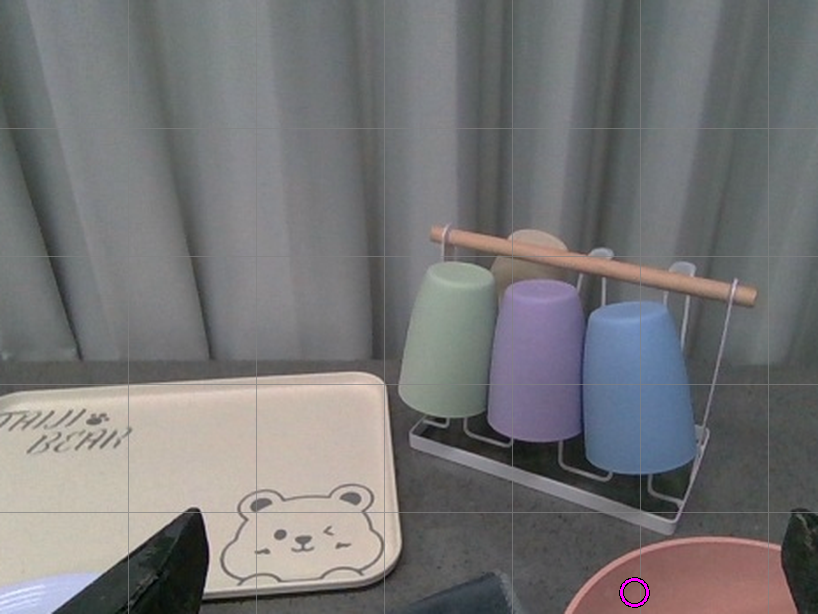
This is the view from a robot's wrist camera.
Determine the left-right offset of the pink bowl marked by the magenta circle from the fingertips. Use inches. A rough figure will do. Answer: right 4
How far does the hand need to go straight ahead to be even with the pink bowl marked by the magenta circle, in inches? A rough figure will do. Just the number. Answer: 7
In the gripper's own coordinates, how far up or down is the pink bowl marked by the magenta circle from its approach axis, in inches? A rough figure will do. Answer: down 9
